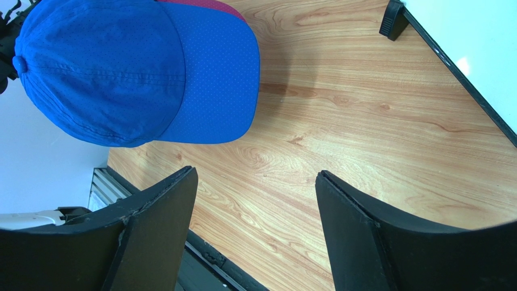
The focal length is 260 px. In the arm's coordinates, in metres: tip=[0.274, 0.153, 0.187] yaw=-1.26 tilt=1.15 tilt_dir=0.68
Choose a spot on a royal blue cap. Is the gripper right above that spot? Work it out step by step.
Royal blue cap: at (121, 66)
Where the gripper would land: (358, 176)
Error right in the picture: about -0.152 m
Error up in the picture: about 0.106 m
Picture right, in the arm's axes = (cos(yaw), sin(yaw)) = (cos(-1.26), sin(-1.26)) = (0.306, -0.952)
Picture up, in the arm's axes = (-sin(yaw), cos(yaw)) = (0.952, 0.306)
Move = error right * picture right + error up * picture up = -0.152 * (0.306, -0.952) + 0.106 * (0.952, 0.306) = (0.054, 0.177) m
Goal = tip + move = (0.274, 0.153) + (0.054, 0.177) = (0.328, 0.330) m
Distance to move = sqrt(0.054^2 + 0.177^2) = 0.185 m
Lined up (within 0.02 m)? 0.185 >= 0.02, so no
